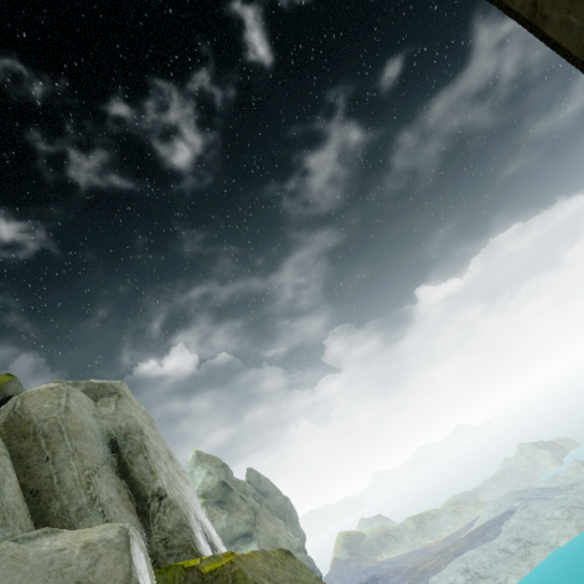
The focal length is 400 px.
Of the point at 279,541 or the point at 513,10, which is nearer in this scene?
the point at 513,10

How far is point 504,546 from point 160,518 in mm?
50464

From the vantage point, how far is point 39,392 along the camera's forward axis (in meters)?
11.9

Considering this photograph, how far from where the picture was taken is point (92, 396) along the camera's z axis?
1615 cm

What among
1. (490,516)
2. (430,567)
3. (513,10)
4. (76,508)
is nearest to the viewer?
(513,10)

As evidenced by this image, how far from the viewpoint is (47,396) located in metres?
11.8

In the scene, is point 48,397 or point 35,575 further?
point 48,397

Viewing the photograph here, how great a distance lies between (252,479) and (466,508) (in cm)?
3937

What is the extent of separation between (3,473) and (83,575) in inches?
187

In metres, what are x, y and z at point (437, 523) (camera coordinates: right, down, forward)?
(26.87, 42.94, 68.34)

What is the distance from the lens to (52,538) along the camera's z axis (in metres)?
5.81

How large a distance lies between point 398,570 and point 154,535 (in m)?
57.3

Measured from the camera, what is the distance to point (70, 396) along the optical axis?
1237cm

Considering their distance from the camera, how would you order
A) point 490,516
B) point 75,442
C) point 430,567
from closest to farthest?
point 75,442
point 430,567
point 490,516

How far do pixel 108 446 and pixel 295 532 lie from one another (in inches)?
2409

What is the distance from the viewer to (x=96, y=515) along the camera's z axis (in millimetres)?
10270

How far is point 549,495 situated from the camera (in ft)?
171

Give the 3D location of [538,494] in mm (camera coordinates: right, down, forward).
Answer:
(35978, 29569, 53447)

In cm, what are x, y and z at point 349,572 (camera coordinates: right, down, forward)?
(1005, 4878, 6453)

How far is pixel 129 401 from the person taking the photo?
16.6 m

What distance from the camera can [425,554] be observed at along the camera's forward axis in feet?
185

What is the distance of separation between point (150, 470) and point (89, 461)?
2.26 m
